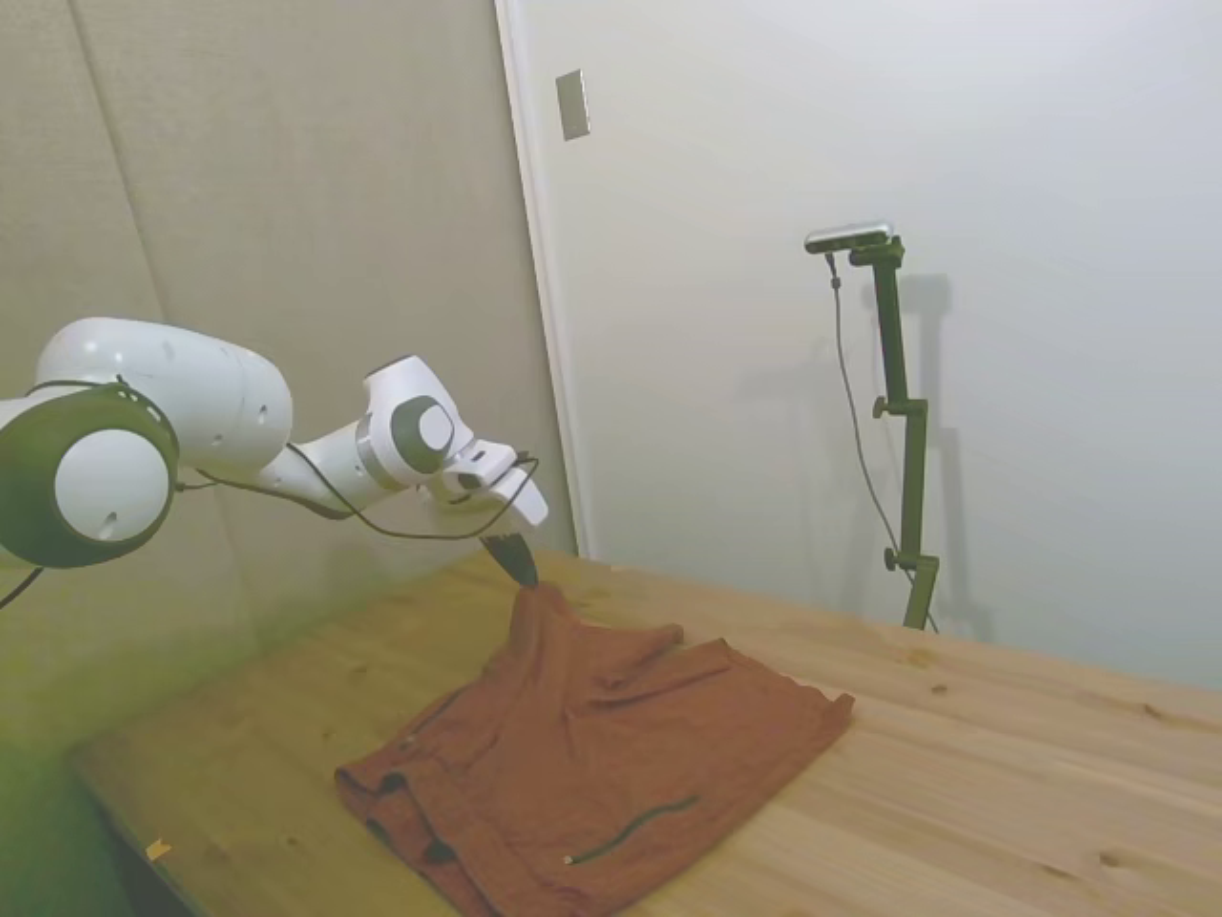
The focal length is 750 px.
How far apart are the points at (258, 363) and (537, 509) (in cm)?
38.3
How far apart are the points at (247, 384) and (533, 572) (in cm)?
50.1
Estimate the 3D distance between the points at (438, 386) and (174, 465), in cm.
43.2
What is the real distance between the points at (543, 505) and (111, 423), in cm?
52.7
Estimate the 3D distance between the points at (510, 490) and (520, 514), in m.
0.03
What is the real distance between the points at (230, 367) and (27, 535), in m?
0.20
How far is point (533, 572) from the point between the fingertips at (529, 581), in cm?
1.8
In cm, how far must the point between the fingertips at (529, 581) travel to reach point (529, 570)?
2.4
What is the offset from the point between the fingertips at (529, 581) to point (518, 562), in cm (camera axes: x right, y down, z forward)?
-1.2, -3.1, -3.3
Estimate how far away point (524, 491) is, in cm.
91.4
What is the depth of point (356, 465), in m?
0.82
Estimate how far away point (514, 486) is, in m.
0.91
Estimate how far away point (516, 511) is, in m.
0.91
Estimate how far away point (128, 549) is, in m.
0.47
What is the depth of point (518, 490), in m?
0.91
